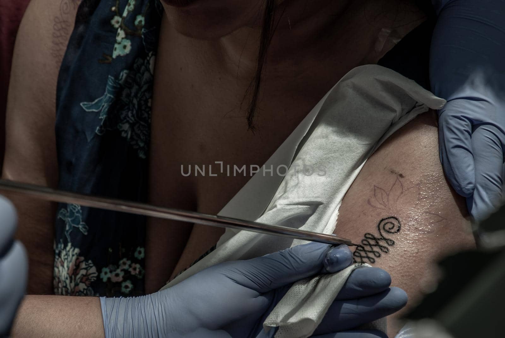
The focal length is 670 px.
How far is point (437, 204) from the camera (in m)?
0.40
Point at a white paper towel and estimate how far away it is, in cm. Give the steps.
Position in the image: (330, 153)
Opposite edges: (165, 287), (397, 74)
Size in pixels = √((397 - 165)² + (287 - 74)²) = 315 px
True size ≈ 20.0 cm
Distance = focal length × true size / size in pixels = 670 × 20.0 / 315 = 42.5 cm
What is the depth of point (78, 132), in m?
0.52
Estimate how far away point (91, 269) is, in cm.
51.8
